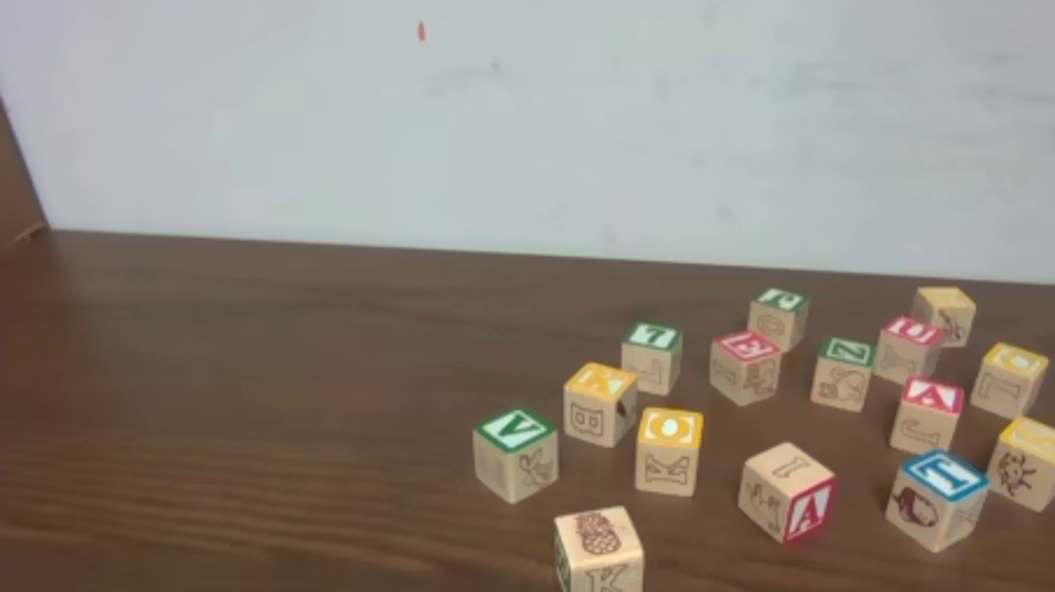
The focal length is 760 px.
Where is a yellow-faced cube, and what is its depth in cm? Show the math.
Pixel: (667, 453)
Edges: (663, 493), (673, 410)
Span in the image = sqrt((673 - 663)**2 + (493 - 410)**2) = 84 px
Physical span ~ 4.1 cm
Depth = focal length * physical span / span in the image = 760 * 4.1 / 84 = 37.1 cm
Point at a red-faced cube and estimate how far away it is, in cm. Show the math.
Pixel: (932, 404)
Edges: (900, 409), (956, 425)
Span in the image = sqrt((956 - 900)**2 + (425 - 409)**2) = 58 px
Physical span ~ 2.8 cm
Depth = focal length * physical span / span in the image = 760 * 2.8 / 58 = 36.7 cm
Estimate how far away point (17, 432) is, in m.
0.403
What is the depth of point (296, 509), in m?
0.357
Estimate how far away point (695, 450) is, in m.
0.356
